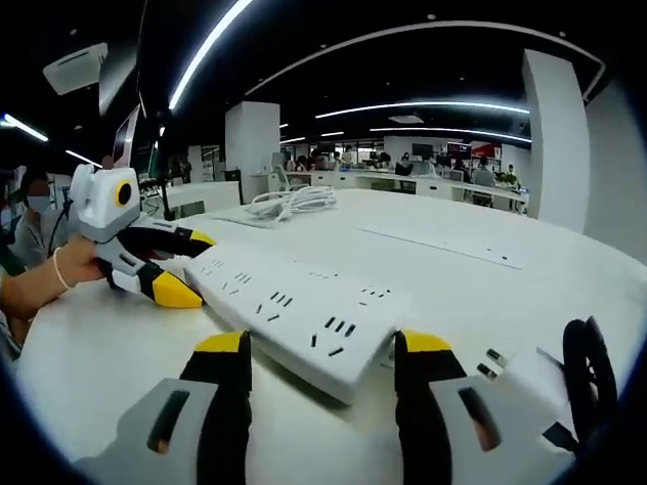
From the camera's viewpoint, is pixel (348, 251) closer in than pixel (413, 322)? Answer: no
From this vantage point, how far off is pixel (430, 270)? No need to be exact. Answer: Roughly 0.23 metres from the viewpoint.
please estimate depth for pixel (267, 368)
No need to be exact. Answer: Close to 0.11 metres.
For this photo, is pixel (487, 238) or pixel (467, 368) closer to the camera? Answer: Pixel (467, 368) sits closer.
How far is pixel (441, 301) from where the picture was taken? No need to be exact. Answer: 0.17 metres, roughly.
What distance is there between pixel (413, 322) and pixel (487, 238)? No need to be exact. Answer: Looks like 0.30 metres.
